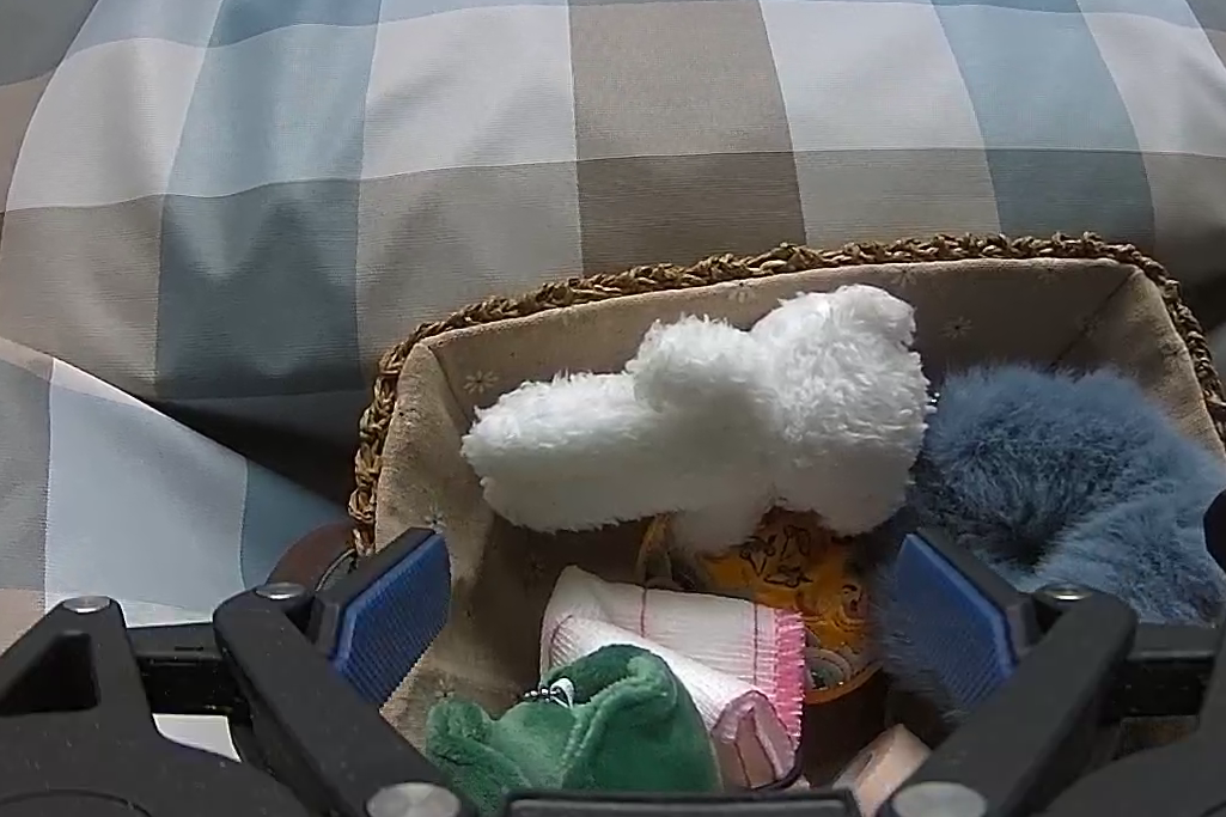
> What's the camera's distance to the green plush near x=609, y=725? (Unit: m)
about 0.138 metres
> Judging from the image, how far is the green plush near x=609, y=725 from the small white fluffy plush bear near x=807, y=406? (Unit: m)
about 0.090 metres
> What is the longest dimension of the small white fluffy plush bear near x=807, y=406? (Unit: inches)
about 4.3 inches
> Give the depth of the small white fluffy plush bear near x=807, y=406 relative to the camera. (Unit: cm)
about 20.2 centimetres
